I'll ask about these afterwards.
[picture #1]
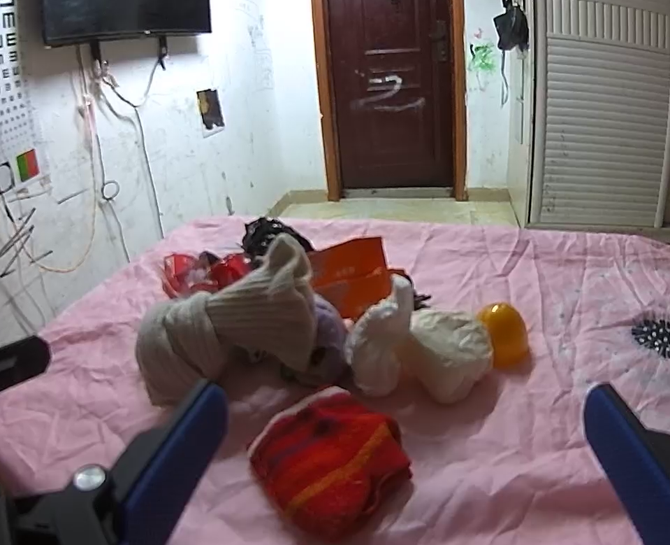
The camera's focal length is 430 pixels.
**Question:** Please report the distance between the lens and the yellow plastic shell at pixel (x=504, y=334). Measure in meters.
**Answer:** Close to 0.25 m.

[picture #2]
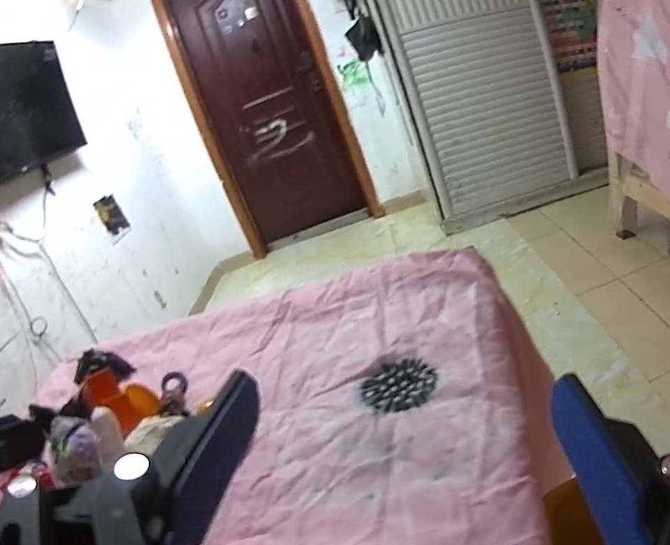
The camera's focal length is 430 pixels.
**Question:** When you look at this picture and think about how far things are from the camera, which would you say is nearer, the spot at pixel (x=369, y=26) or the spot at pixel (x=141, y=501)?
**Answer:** It looks like the spot at pixel (x=141, y=501) is nearer.

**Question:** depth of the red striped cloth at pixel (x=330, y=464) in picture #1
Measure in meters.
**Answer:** I'd say 0.17 m.

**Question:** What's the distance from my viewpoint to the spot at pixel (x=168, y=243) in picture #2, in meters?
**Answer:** That's 2.39 m.

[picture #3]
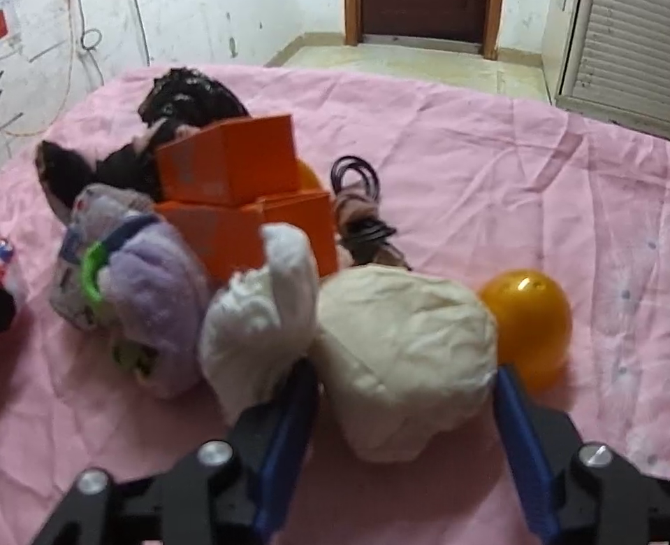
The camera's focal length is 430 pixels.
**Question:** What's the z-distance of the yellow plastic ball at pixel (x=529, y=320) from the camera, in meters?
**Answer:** Somewhere near 0.12 m.

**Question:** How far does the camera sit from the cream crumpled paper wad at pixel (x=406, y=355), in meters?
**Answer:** 0.10 m or so.

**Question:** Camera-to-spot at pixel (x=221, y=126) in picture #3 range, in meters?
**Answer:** 0.11 m, roughly.

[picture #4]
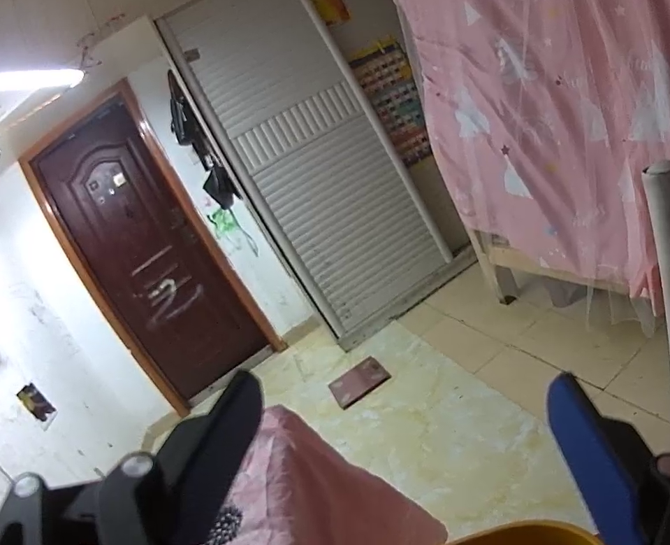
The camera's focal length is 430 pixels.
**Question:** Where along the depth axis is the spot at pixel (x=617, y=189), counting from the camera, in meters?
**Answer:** Approximately 0.93 m.

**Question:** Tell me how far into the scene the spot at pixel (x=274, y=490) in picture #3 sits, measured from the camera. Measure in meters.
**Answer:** 0.08 m, roughly.

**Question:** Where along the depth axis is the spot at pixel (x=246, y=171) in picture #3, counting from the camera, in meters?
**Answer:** The spot at pixel (x=246, y=171) in picture #3 sits about 0.12 m away.

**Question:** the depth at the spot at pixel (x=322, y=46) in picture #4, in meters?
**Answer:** The camera is 2.00 m from the spot at pixel (x=322, y=46) in picture #4.

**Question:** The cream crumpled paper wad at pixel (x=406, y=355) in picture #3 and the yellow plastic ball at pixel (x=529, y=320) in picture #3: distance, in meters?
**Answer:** Best guess: 0.04 m.

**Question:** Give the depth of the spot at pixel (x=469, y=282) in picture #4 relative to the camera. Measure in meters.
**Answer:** Approximately 2.17 m.

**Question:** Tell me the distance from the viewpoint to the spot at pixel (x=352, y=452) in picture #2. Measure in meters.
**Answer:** The camera is 0.23 m from the spot at pixel (x=352, y=452) in picture #2.

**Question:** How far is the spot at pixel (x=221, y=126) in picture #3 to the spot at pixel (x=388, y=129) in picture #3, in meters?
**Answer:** approx 0.14 m

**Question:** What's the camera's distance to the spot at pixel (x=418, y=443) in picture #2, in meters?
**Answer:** The spot at pixel (x=418, y=443) in picture #2 sits about 0.22 m away.

